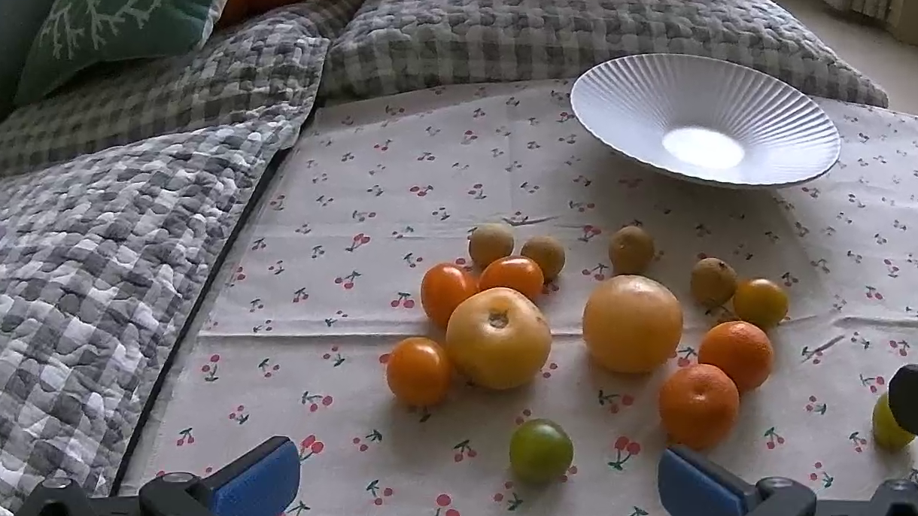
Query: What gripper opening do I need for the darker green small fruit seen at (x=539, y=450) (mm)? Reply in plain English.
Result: Width-wise, the darker green small fruit seen at (x=539, y=450) comes in at 28 millimeters.
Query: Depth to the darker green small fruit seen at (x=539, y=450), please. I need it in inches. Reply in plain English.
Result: The camera is separated from the darker green small fruit seen at (x=539, y=450) by 9.3 inches.
